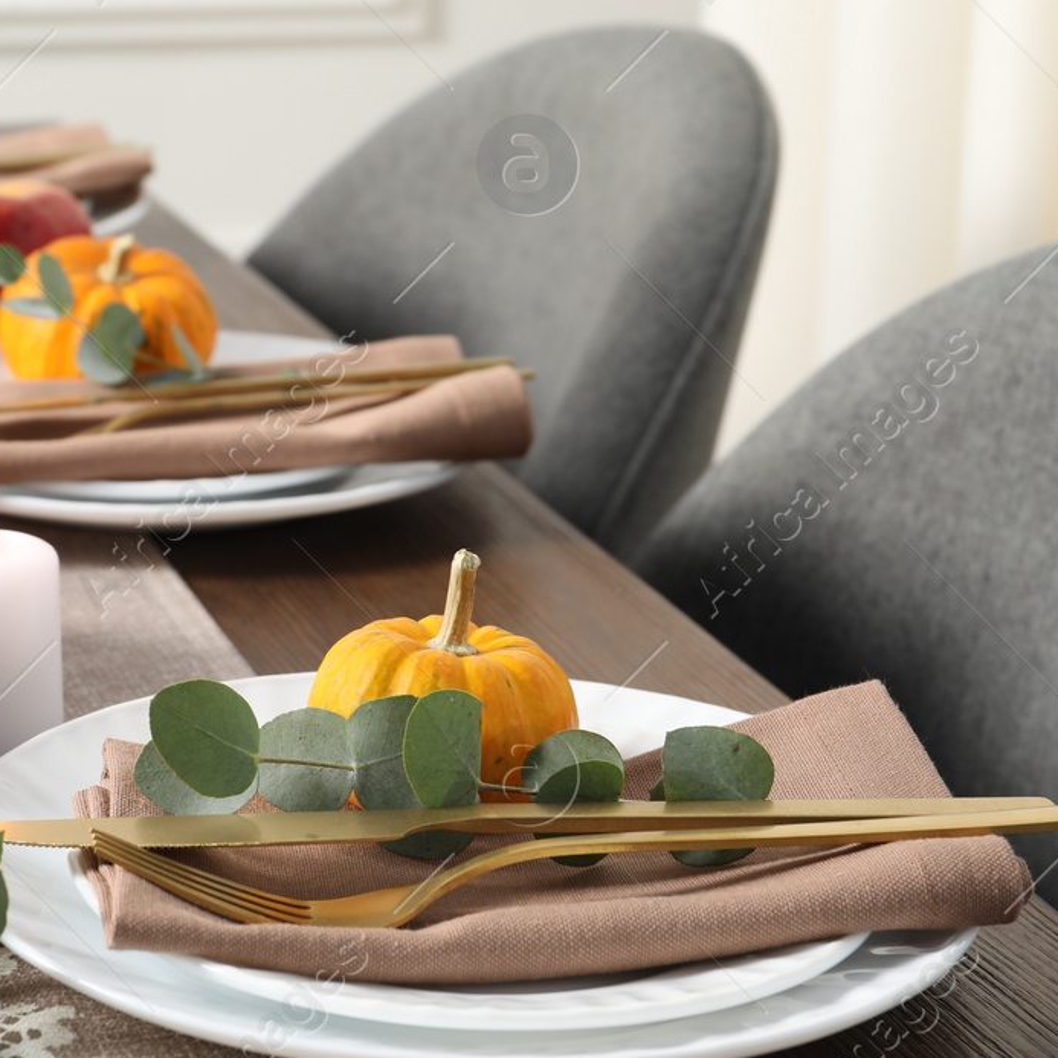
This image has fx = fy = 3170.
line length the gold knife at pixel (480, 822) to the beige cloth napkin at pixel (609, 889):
3.3 centimetres
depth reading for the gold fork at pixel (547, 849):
70.6 centimetres
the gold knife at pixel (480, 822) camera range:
72.0 centimetres
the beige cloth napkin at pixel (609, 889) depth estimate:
71.2 centimetres
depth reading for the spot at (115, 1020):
70.2 centimetres
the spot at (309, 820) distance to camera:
72.1 centimetres
